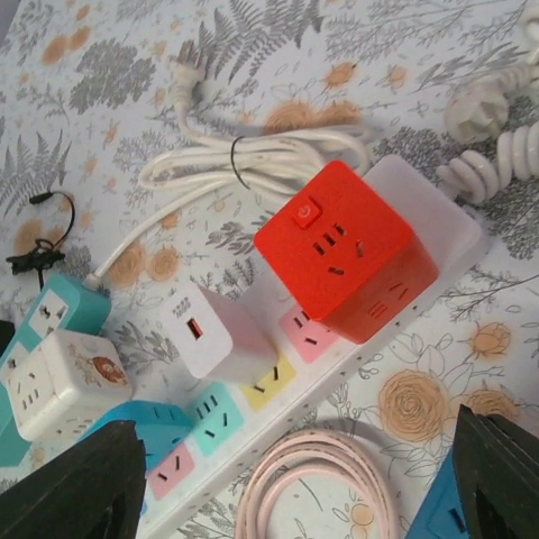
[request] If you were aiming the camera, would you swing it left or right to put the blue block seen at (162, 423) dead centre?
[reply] Left
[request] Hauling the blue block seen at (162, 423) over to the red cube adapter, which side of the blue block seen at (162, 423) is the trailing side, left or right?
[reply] Left
